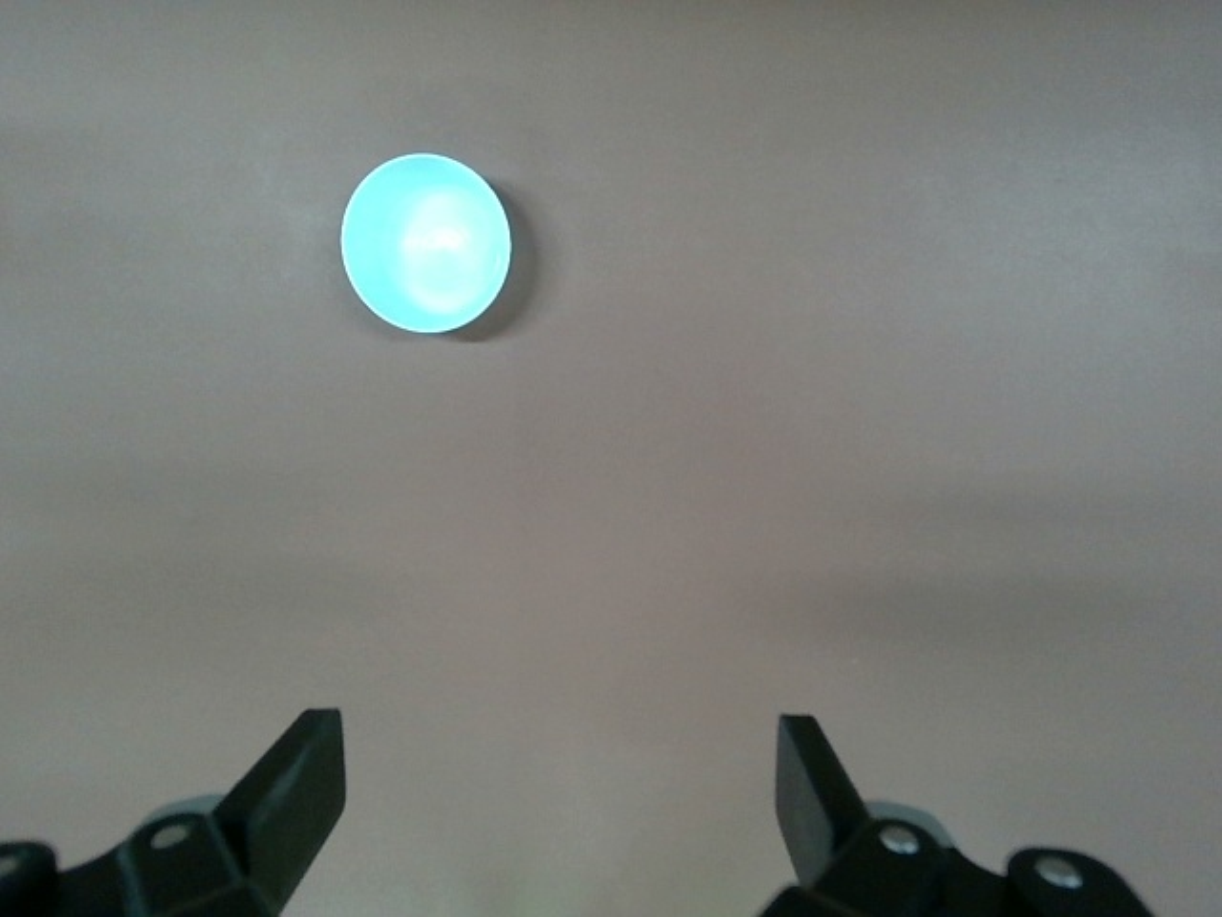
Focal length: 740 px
Edge to edge, the blue bowl at 424,243 spans 12.4 cm.
The range from the camera to the blue bowl at 424,243 is 54.8 cm.
